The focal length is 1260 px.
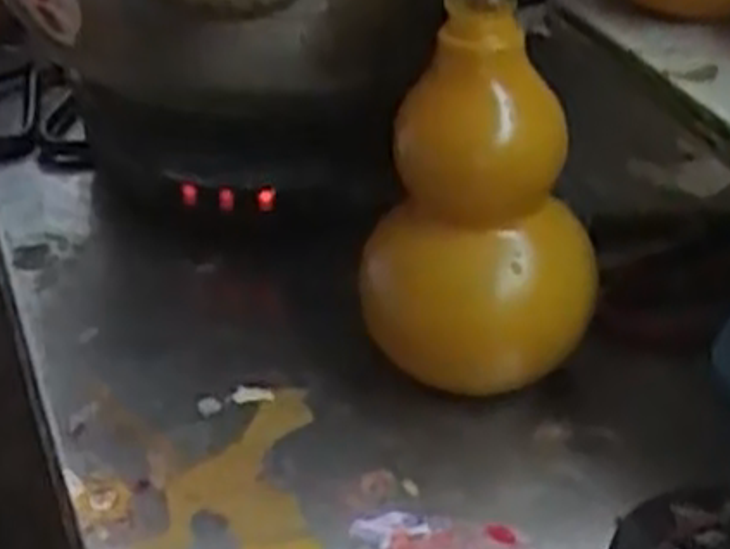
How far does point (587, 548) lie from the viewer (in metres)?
0.466

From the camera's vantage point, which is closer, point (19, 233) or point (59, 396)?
point (59, 396)

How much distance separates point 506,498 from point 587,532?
3.6 centimetres

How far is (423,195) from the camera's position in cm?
54.1

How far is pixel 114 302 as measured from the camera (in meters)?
0.607

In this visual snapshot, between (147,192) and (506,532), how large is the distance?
254mm

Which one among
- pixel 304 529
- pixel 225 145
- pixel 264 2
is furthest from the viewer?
pixel 225 145

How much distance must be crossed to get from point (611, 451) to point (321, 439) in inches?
4.71

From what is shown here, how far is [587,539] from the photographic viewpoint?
1.541 feet

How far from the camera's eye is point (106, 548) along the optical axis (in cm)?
48.1

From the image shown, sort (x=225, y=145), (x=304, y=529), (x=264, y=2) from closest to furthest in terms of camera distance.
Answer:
(x=304, y=529)
(x=264, y=2)
(x=225, y=145)

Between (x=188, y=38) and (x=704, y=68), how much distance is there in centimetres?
21.1

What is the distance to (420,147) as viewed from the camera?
0.536 metres

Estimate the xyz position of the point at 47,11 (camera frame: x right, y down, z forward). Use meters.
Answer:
(-0.137, -0.113, 0.564)

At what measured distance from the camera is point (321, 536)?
18.81 inches

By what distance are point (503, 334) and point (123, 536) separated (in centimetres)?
17.5

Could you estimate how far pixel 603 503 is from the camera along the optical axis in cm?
48.5

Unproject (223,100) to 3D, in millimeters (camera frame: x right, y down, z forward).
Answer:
(-66, -80, 603)

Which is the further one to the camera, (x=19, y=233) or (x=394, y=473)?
(x=19, y=233)

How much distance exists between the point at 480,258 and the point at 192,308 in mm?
167

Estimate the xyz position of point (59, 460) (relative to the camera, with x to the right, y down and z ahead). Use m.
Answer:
(-0.124, 0.076, 0.516)

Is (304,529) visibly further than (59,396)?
No

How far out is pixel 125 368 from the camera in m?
0.561
